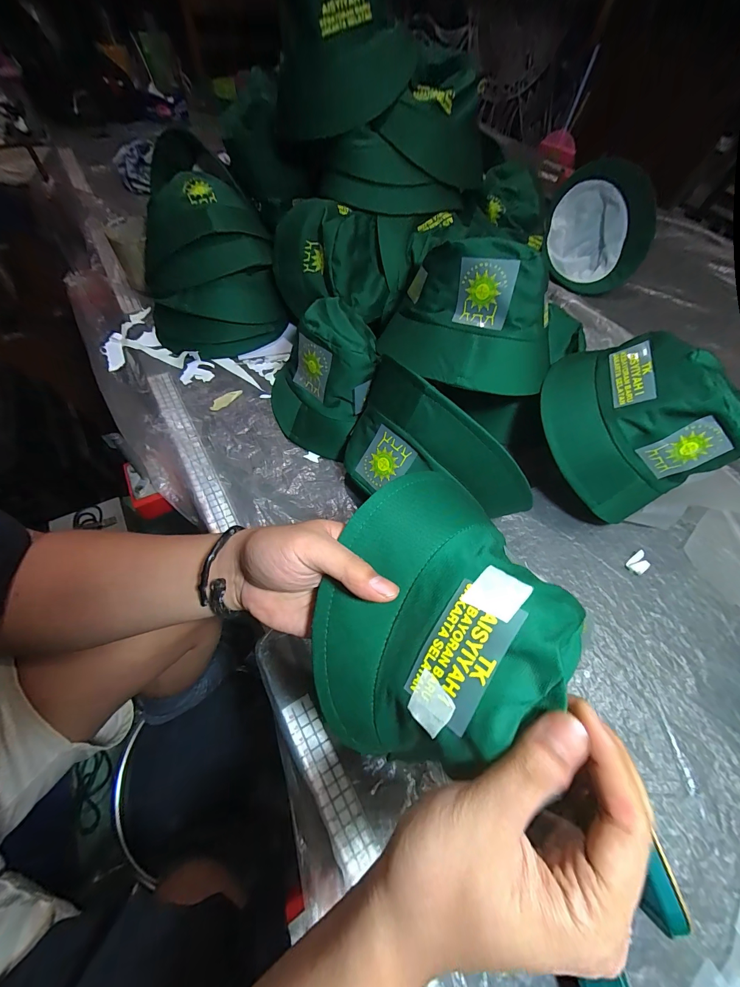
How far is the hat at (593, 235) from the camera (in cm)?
72.9
